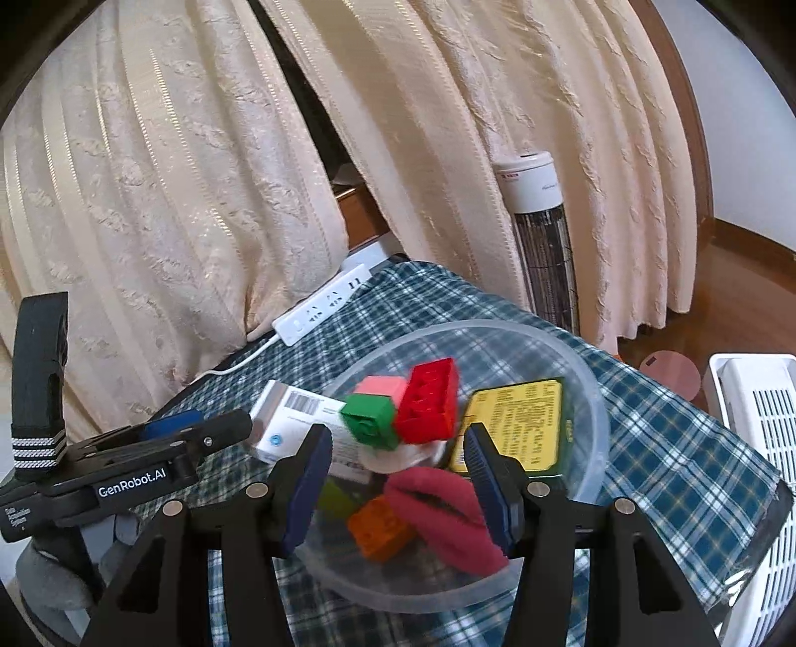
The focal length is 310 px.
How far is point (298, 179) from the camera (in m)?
0.38
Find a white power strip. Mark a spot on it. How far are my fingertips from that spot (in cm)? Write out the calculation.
Where the fingertips would meet: at (402, 434), depth ≈ 12.9 cm
White power strip: at (316, 308), depth ≈ 48.0 cm
Forward = object depth − fingertip depth = 48.0 − 12.9 = 35.1 cm
Right of the fingertips ≈ -13.5 cm
Down from the fingertips ≈ -10.3 cm
Straight-line distance = √(forward² + right² + down²) = √(35.1² + (-13.5)² + (-10.3)²) = 39.0 cm
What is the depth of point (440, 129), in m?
0.38
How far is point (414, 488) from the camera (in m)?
0.16
